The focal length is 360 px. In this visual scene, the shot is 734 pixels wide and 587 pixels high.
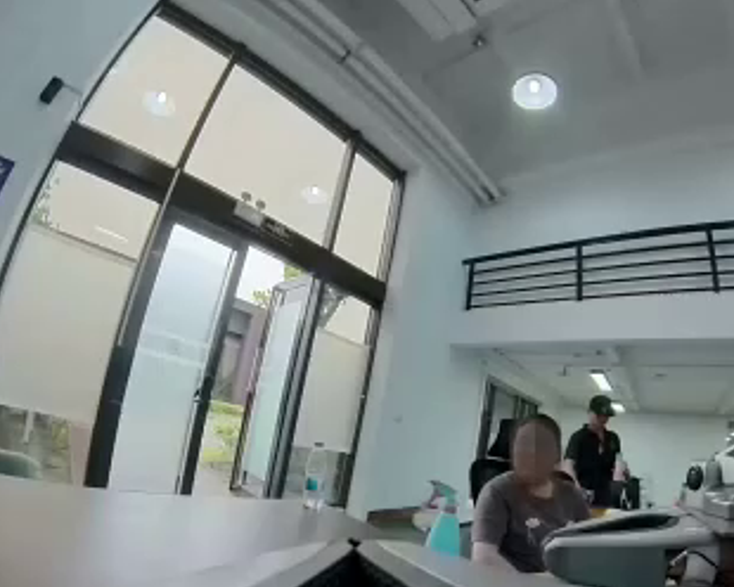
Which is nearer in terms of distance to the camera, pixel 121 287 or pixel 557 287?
pixel 121 287

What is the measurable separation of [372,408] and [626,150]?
462.5 cm

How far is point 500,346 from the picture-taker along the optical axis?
4448 mm

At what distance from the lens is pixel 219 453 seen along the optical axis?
297.3cm

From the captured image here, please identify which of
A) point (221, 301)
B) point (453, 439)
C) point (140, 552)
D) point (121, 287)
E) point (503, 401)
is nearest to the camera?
point (140, 552)

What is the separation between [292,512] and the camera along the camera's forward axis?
0.89 m

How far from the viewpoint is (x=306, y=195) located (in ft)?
12.22

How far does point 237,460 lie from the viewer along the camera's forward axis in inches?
126.44

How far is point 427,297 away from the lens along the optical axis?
4481 mm

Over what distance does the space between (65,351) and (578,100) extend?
18.979ft

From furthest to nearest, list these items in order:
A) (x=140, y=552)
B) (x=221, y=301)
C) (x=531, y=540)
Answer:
(x=221, y=301) → (x=531, y=540) → (x=140, y=552)

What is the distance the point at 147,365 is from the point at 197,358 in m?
0.41

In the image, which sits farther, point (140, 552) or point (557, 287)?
point (557, 287)

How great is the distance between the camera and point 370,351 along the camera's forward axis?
13.234ft

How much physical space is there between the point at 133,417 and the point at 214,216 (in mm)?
1736

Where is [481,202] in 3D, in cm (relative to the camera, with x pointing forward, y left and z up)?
(548.5, -175.2, 143.6)

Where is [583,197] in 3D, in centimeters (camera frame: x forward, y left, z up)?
(435.4, -278.9, 133.4)

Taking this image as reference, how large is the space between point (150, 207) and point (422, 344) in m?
3.21

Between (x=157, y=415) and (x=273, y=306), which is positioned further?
(x=273, y=306)

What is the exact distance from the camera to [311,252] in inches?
140.58

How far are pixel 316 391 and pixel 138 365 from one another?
168.2 cm

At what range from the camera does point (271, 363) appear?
3.53 meters

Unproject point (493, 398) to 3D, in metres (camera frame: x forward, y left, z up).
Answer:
(5.852, -2.225, -1.775)
